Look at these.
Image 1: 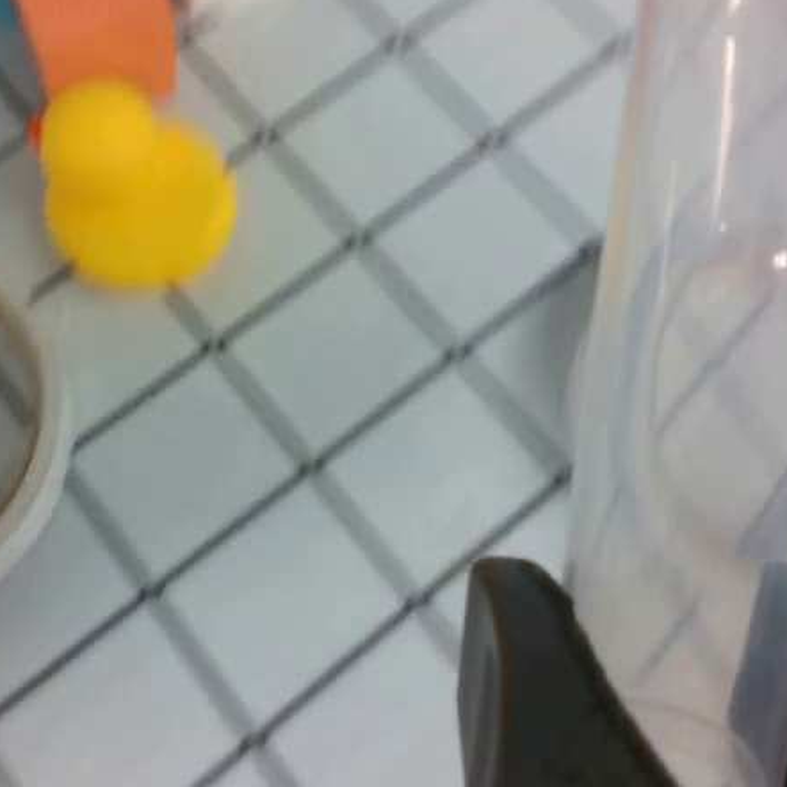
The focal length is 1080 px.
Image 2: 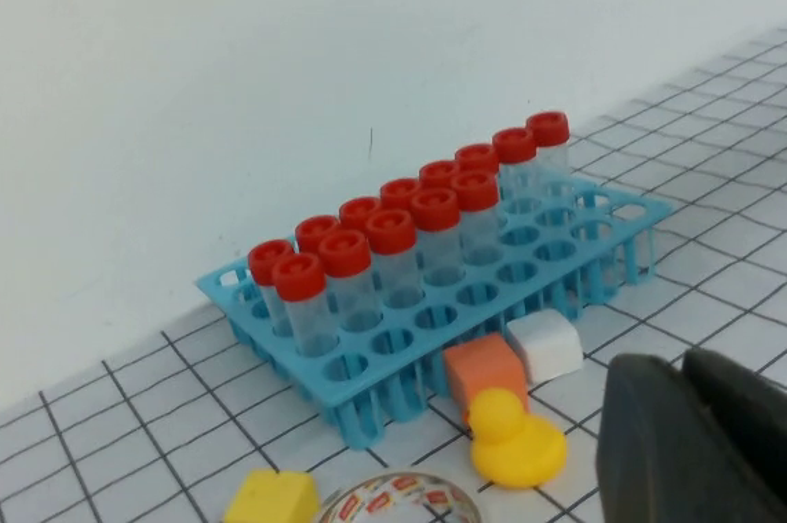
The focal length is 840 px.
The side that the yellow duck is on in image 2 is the right.
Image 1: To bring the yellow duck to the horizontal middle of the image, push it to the right.
